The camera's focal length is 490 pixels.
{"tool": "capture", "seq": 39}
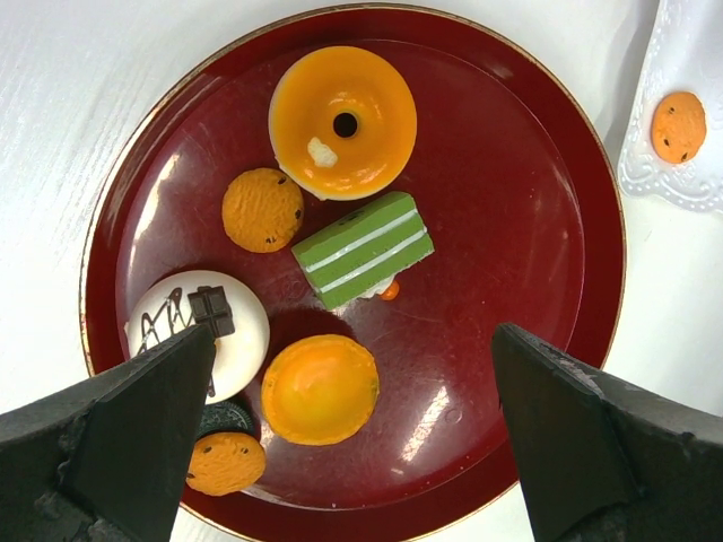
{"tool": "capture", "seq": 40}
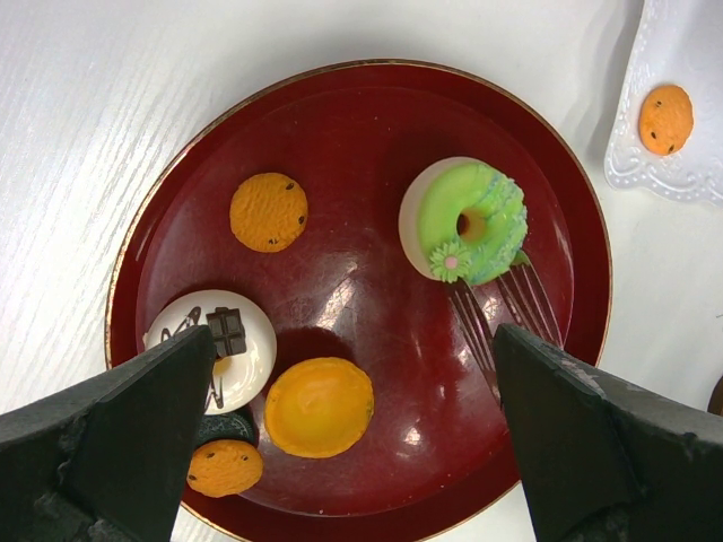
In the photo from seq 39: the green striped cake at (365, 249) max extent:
65 mm
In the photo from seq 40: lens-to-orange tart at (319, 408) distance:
274 mm
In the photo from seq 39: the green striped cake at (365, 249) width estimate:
43 mm
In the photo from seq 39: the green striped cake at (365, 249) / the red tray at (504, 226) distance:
99 mm
